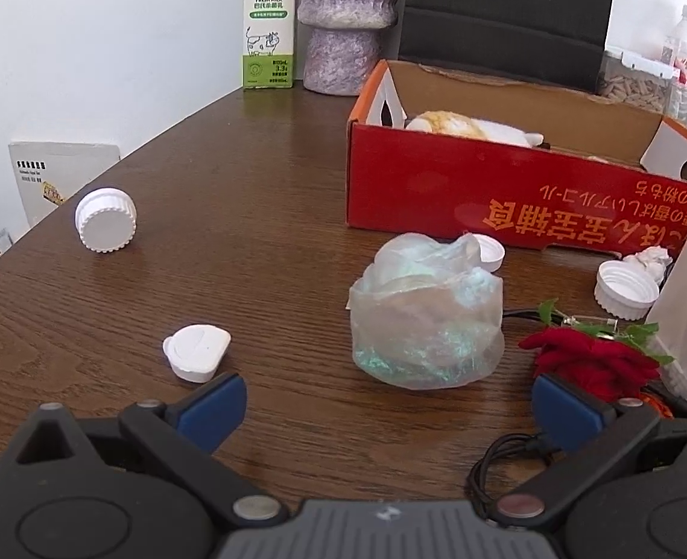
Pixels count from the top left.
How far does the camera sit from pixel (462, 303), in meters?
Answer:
0.158 meters
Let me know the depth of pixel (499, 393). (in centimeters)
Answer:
18.5 centimeters
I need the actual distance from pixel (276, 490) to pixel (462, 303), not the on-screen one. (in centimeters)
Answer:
9.6 centimeters
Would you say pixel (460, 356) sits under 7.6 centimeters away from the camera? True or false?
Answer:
false
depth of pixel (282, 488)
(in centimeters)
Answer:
15.0 centimeters
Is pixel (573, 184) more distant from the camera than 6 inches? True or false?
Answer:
true
